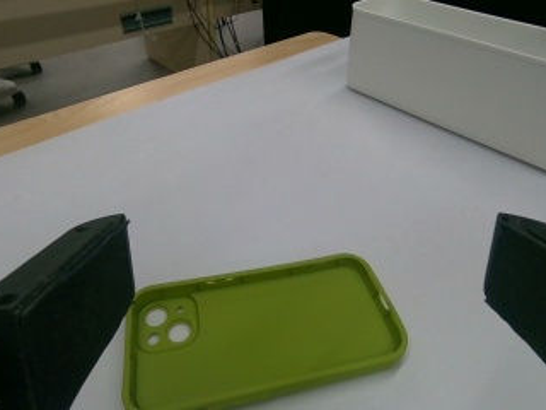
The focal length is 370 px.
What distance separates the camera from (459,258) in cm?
26.5

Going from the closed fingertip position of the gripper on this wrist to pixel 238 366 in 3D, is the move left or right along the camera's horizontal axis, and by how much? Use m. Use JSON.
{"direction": "left", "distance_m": 0.028}

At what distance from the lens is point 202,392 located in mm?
189

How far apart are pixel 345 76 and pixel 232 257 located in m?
0.339

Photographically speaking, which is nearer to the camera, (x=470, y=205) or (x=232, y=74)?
(x=470, y=205)

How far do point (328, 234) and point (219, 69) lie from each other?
1.200 ft

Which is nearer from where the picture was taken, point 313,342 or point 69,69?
point 313,342

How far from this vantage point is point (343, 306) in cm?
23.0

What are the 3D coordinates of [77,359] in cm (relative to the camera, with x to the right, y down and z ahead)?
(-3.6, 2.9, 6.8)

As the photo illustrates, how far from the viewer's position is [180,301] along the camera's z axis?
0.229m

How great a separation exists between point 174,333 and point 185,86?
372 mm

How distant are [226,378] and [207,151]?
216mm

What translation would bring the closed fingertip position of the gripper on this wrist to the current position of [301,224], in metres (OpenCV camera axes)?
(0.012, 0.009, 0.171)

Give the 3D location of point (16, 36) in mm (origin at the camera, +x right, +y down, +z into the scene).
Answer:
(-812, -531, 1145)

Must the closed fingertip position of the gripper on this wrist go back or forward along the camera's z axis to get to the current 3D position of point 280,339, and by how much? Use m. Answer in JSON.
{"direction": "forward", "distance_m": 0.100}

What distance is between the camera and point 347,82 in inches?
17.87

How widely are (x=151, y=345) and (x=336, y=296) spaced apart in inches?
4.52

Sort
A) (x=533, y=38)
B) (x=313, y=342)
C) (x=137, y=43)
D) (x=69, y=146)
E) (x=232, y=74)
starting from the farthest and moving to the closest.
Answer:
(x=137, y=43) > (x=232, y=74) > (x=533, y=38) > (x=69, y=146) > (x=313, y=342)

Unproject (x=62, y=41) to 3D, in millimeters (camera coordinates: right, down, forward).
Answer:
(-721, -558, 1242)

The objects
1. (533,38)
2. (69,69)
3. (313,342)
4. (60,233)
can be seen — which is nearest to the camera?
(313,342)

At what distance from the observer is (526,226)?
80mm

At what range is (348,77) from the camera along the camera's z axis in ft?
1.468

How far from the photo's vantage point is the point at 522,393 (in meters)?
0.196

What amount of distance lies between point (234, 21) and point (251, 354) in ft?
5.892

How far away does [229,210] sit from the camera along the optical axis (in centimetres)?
29.1

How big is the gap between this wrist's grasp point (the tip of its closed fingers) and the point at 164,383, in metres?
0.133

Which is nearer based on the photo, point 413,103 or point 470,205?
point 470,205
